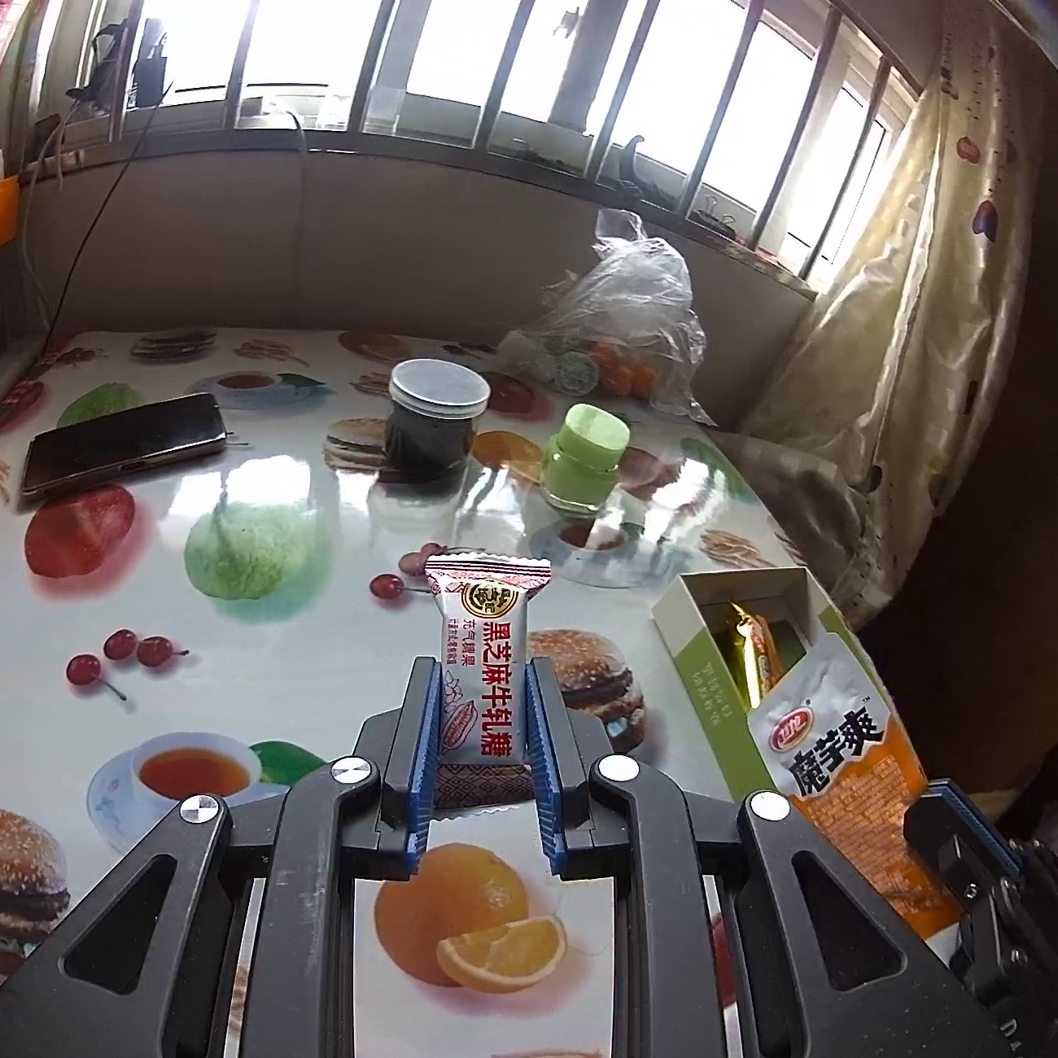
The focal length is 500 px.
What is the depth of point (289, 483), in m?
0.313
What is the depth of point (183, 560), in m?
0.248
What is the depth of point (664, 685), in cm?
27.1
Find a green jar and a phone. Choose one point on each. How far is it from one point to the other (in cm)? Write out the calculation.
Green jar: at (583, 456), depth: about 33.2 cm
Phone: at (72, 456), depth: about 26.3 cm
Offset across the image: about 35.7 cm
Depth offset = 33.2 - 26.3 = 6.9 cm
Total distance = sqrt(offset across the image^2 + depth offset^2) = sqrt(35.7^2 + 6.9^2) = 36.4 cm
